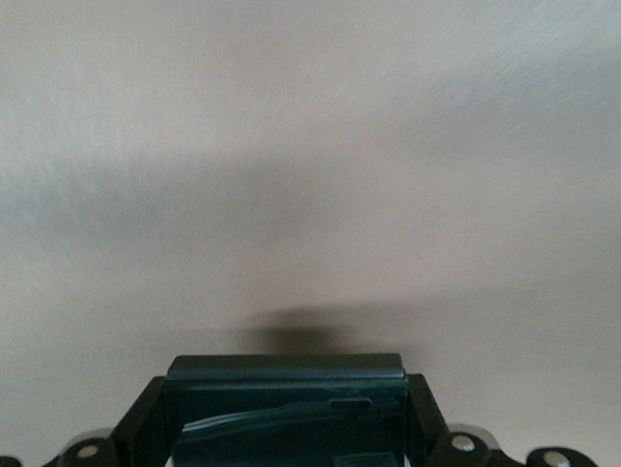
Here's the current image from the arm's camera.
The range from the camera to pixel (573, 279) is 17.5 cm.
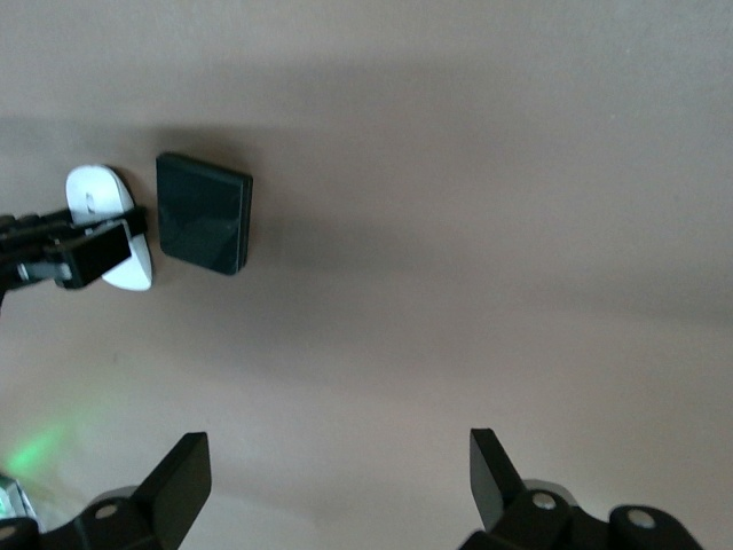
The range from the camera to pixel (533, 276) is 30.0 cm.
